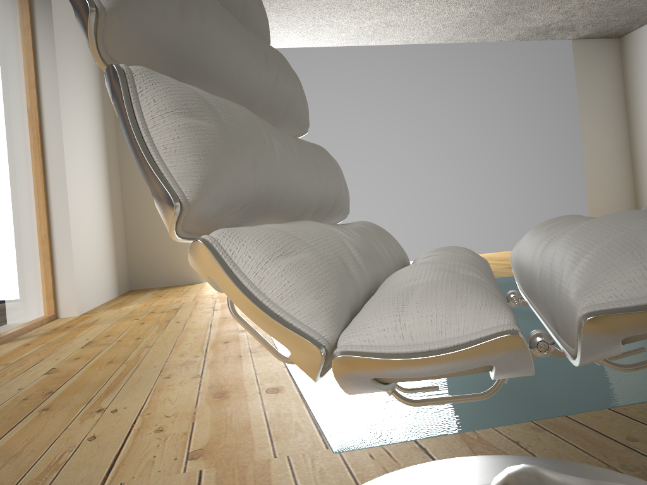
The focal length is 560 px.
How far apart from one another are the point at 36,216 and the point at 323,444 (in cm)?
306

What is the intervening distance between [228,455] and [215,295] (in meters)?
3.32

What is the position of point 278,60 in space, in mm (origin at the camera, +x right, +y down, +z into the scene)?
(-62, -227, 770)

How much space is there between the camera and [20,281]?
3.10m

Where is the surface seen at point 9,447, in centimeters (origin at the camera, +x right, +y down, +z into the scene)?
(-65, 46, 116)

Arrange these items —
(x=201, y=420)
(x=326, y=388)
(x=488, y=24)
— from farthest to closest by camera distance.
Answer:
(x=488, y=24) → (x=326, y=388) → (x=201, y=420)

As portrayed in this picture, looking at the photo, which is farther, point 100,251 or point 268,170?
point 100,251

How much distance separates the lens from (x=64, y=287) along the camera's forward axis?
3641mm

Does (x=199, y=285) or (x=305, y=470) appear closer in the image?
(x=305, y=470)

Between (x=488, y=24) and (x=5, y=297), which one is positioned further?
(x=488, y=24)

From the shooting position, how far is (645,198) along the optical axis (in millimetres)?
6666

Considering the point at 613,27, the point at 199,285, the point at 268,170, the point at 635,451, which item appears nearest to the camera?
the point at 268,170

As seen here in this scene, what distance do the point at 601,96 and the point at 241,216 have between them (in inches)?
288

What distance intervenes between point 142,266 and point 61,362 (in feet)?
12.4

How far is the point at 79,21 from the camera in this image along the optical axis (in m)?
0.43

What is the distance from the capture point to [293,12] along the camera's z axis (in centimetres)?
515

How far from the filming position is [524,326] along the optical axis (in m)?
1.95

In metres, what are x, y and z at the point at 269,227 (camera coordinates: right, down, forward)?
(-0.04, 0.00, 0.44)

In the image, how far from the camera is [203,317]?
3.00m

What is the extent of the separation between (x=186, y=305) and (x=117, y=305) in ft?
2.53

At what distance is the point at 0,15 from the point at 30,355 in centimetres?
201

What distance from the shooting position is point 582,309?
0.33 metres

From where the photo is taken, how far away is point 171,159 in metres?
0.40
